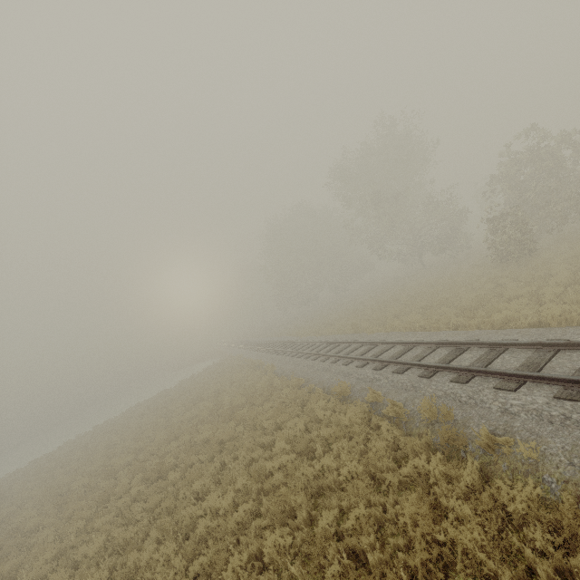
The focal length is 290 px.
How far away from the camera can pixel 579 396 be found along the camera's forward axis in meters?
5.46

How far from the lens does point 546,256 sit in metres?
15.9

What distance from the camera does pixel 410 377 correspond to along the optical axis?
370 inches

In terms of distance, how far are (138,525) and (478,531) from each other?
9441 millimetres

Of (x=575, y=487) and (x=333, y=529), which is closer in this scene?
(x=575, y=487)

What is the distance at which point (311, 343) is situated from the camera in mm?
21562

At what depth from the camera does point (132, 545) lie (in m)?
8.00

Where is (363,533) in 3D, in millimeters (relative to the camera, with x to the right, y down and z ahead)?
(1356, 4467, 5324)

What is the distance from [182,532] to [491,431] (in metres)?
8.06

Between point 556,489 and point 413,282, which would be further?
point 413,282

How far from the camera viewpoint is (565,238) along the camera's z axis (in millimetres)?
17734

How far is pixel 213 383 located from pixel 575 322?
24563 mm

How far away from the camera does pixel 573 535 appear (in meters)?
4.12

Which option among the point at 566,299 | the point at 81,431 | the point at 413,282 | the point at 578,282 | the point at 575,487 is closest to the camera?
the point at 575,487

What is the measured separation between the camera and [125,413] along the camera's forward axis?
3219 centimetres

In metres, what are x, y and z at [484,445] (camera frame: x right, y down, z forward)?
(3.70, 2.96, 5.52)

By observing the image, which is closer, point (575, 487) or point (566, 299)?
point (575, 487)

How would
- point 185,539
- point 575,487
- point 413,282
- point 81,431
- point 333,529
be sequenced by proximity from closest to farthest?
point 575,487 → point 333,529 → point 185,539 → point 413,282 → point 81,431

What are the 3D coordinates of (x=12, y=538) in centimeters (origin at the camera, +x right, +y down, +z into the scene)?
(-1184, 1060, 1236)

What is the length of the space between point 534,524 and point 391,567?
7.23ft
